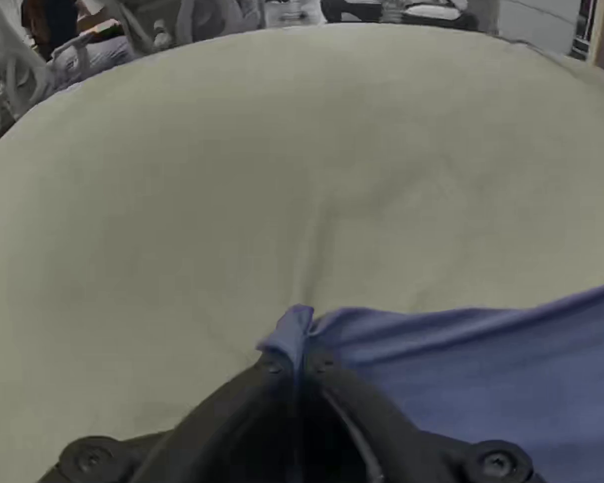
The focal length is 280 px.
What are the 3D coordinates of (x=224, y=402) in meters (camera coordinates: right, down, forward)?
(-0.022, 0.047, 0.073)

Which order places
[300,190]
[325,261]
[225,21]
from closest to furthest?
[325,261] < [300,190] < [225,21]

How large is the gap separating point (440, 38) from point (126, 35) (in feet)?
3.214

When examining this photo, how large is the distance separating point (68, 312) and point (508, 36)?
333.7 centimetres

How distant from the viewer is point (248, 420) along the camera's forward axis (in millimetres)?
70

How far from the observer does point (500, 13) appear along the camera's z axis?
1.612m

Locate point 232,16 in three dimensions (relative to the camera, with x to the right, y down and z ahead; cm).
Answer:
(-22.6, -74.4, 72.7)

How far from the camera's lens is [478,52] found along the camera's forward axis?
1.290 ft

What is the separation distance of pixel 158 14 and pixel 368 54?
2.404ft

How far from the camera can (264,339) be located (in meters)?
0.123

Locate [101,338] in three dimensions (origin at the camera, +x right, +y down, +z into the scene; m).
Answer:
(-0.110, 0.055, 0.126)

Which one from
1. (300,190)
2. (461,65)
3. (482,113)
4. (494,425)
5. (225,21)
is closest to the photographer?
(494,425)

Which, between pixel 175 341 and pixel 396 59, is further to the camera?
pixel 396 59

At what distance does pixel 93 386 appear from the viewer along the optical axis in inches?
4.28

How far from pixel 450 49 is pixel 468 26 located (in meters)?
2.354

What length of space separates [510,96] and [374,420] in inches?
15.51

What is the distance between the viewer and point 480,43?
0.446 meters

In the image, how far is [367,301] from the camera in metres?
0.131

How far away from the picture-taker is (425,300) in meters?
0.128

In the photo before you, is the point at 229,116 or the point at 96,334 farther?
the point at 229,116

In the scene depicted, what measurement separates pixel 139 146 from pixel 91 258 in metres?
0.142

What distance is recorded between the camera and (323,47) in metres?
0.408

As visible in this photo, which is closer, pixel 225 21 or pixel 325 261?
pixel 325 261
